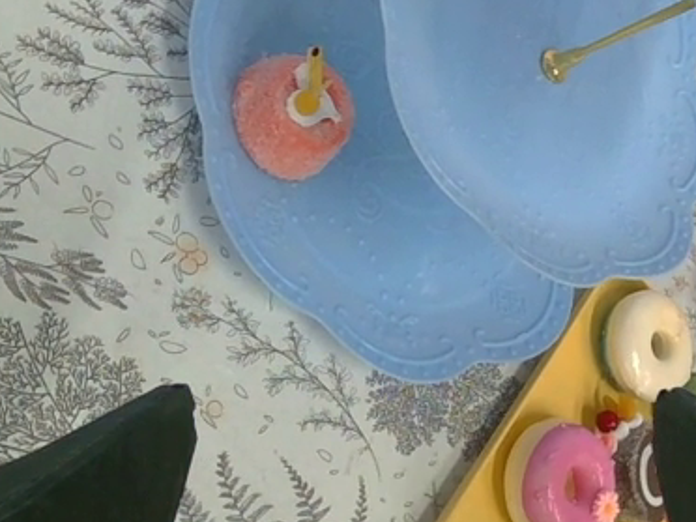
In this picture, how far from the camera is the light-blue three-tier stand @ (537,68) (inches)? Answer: About 13.2in
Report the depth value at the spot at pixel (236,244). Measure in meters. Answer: About 0.346m
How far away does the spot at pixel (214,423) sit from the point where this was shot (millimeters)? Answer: About 349mm
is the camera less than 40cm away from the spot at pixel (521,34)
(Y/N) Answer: Y
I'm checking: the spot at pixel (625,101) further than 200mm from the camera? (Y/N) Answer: Y
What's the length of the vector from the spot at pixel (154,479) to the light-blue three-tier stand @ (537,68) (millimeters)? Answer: About 259mm
